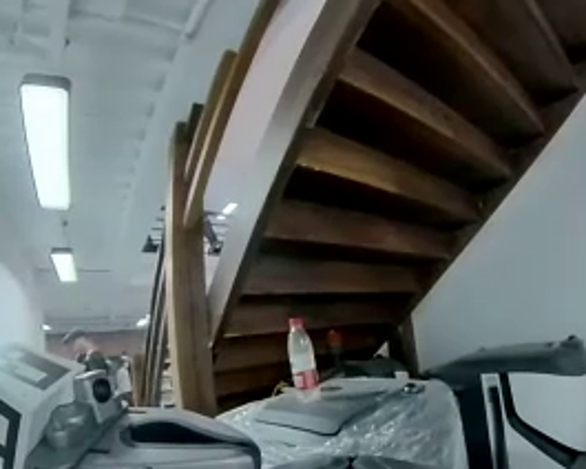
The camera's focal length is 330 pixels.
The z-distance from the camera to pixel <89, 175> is 2.23 meters.
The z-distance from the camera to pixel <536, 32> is 0.95 meters.
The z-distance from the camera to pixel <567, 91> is 1.22 meters.
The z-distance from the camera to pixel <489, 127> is 1.31 meters.
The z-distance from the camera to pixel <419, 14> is 0.82 meters.
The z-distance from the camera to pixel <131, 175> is 2.31 meters.
